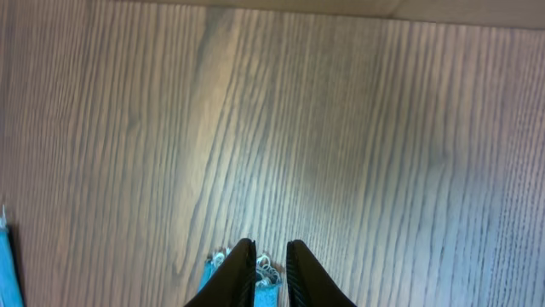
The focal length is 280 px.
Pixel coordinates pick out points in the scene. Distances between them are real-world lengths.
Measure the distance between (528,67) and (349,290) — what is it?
0.241 metres

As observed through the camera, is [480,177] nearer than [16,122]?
Yes

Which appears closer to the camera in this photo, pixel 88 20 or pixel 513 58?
pixel 513 58

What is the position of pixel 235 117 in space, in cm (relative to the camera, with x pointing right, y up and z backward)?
(-3.2, 3.2, -25.6)

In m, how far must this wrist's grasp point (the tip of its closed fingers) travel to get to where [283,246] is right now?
0.166

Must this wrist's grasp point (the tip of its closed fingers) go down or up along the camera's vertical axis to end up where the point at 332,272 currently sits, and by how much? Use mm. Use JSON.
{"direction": "down", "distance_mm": 73}

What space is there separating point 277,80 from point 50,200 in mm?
259

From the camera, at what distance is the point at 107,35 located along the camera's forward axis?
0.884 feet

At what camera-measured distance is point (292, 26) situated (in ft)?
0.816

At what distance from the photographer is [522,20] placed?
226mm

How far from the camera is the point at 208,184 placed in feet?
0.853

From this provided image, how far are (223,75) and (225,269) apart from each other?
215 millimetres

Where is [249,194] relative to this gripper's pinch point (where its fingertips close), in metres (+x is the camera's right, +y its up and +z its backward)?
(-0.019, -0.004, -0.161)

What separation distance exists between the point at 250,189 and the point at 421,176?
15.0cm

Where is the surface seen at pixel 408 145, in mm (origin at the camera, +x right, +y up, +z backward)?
(120, 6, -239)

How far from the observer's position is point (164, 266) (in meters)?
0.266

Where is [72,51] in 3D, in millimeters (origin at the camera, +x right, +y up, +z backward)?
(-198, 101, -274)

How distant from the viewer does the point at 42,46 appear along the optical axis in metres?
0.278

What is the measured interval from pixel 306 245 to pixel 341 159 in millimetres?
84

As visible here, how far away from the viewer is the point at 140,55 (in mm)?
266

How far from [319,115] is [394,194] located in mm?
95

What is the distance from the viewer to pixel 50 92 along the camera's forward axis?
277 mm

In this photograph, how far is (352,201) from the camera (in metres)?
0.245

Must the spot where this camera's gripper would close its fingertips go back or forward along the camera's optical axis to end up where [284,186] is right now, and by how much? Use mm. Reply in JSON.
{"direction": "forward", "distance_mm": 157}
